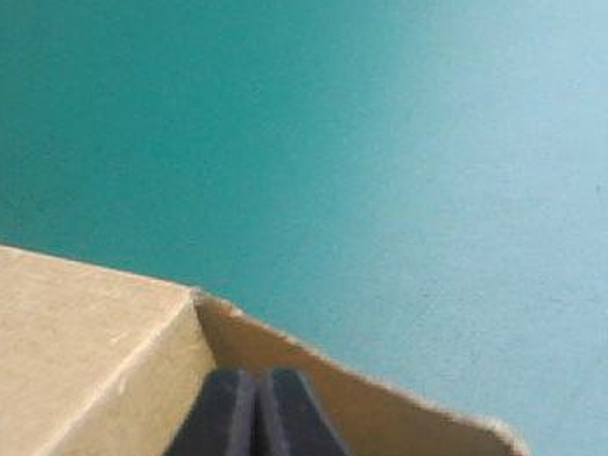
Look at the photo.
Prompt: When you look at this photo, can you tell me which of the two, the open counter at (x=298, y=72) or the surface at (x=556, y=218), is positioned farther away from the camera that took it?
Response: The open counter at (x=298, y=72) is deeper.

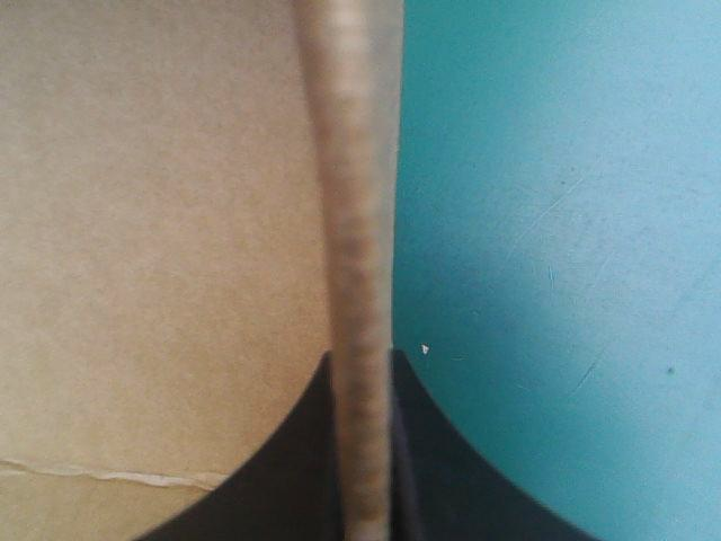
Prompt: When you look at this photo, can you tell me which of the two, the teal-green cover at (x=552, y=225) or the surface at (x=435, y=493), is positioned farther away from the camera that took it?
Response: The teal-green cover at (x=552, y=225) is deeper.

